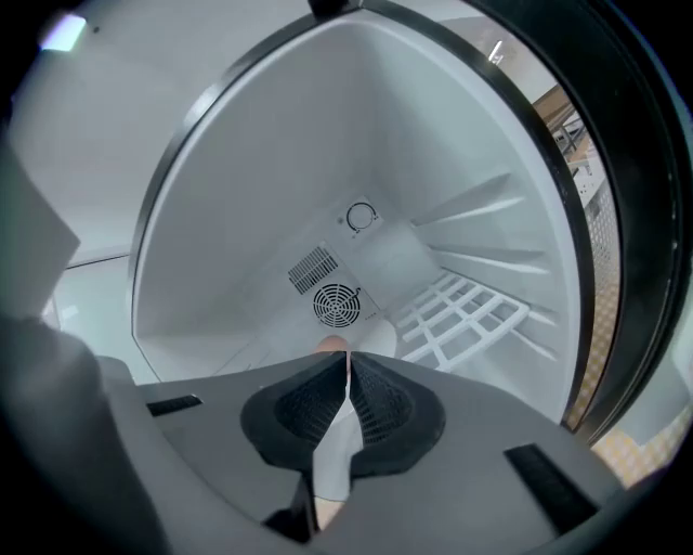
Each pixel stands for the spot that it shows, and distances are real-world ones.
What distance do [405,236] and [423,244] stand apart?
0.030 m

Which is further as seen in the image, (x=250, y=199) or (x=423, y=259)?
(x=423, y=259)

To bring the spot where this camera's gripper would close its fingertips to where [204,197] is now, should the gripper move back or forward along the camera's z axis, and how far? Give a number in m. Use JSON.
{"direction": "back", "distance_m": 0.023}

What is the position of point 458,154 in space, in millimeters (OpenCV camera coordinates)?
(59, -63, 66)

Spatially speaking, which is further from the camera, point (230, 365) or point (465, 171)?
point (230, 365)

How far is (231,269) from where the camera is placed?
19.4cm

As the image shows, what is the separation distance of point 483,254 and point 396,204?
0.137m

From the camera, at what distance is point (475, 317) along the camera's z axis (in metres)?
0.111

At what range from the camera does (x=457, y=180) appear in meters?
0.081

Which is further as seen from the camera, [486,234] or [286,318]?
[286,318]

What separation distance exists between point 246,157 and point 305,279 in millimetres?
218

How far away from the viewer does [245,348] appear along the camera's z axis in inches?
10.22

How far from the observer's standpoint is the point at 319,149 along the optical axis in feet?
0.375

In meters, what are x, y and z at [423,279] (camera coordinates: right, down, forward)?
(0.122, 0.009, 0.248)

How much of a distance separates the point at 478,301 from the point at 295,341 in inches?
12.42

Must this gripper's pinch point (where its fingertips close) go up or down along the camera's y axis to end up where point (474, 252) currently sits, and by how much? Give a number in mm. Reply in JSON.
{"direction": "up", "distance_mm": 71}

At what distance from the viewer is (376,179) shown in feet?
0.669

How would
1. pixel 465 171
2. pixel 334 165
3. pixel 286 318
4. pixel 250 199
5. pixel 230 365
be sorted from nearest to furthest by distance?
pixel 465 171, pixel 250 199, pixel 334 165, pixel 230 365, pixel 286 318

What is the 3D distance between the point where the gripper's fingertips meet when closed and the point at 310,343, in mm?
228

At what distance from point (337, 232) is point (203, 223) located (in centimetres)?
18.7

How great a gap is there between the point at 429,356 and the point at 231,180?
201mm

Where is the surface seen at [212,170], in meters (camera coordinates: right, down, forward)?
(-0.082, -0.062, 0.073)

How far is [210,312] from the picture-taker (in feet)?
0.752

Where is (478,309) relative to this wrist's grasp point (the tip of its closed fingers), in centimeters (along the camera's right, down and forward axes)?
(11.6, -2.3, 0.8)

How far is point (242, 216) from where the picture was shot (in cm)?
12.9

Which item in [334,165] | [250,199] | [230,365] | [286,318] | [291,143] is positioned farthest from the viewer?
[286,318]

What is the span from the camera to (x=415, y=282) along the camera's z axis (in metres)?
0.252
